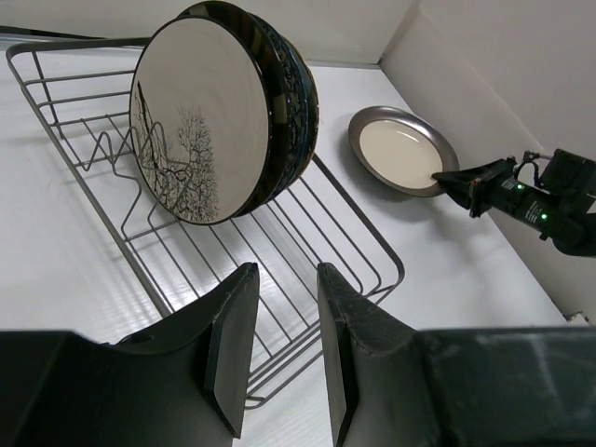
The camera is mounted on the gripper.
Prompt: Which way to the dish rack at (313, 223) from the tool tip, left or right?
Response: Right.

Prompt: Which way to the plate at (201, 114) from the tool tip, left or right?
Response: Left.

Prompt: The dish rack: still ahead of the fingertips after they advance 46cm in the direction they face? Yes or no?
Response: No.

